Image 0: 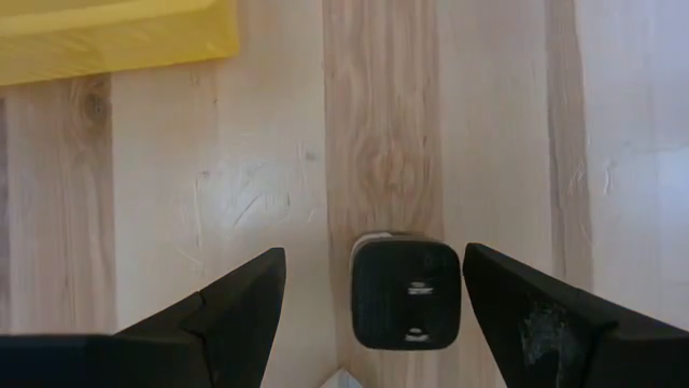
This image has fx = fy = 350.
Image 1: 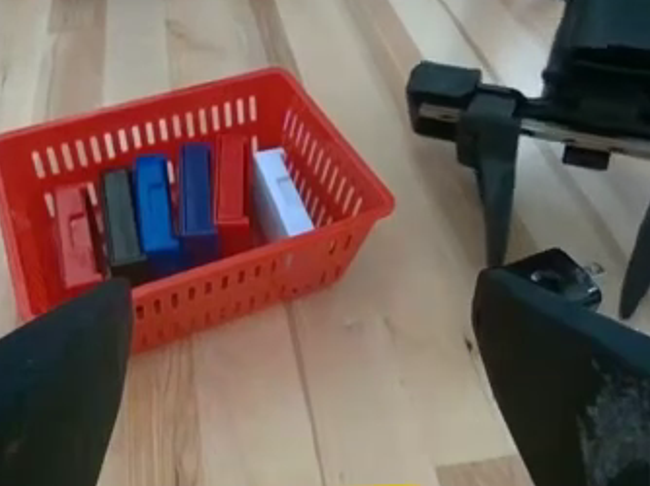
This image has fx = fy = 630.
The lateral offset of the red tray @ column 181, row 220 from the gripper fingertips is 0.043 meters left.
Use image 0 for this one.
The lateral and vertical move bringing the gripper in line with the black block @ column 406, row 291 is 0.008 meters right and 0.008 meters down.
